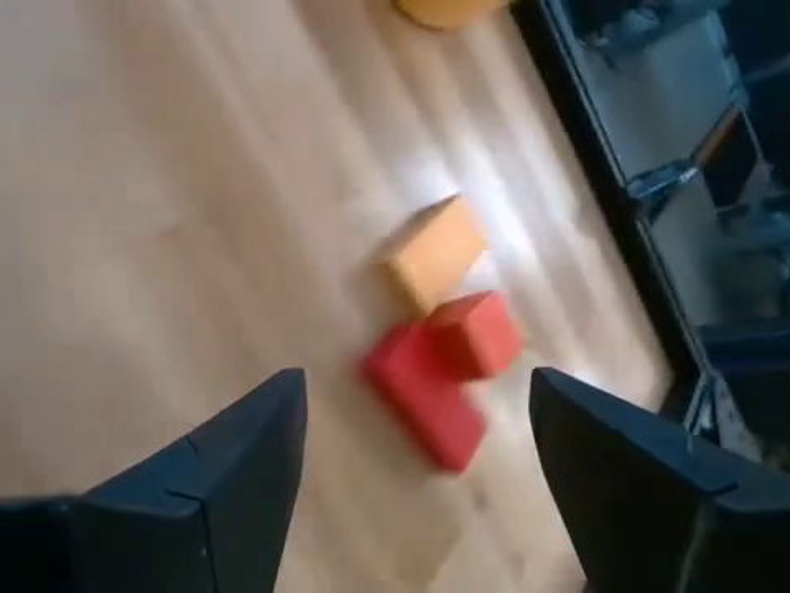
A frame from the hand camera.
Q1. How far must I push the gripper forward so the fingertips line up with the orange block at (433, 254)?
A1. The orange block at (433, 254): 12.6 cm.

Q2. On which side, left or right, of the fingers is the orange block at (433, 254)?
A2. Right!

